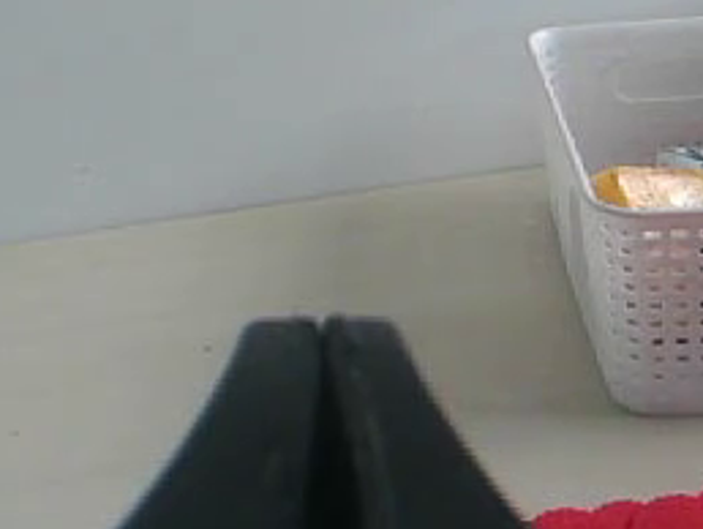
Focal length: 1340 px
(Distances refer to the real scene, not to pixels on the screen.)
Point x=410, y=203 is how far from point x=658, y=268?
about 8.0 inches

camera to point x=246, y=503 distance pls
about 3.4 inches

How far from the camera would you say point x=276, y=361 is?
about 4.2 inches

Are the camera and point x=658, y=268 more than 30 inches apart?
no

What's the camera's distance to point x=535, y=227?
about 23.5 inches

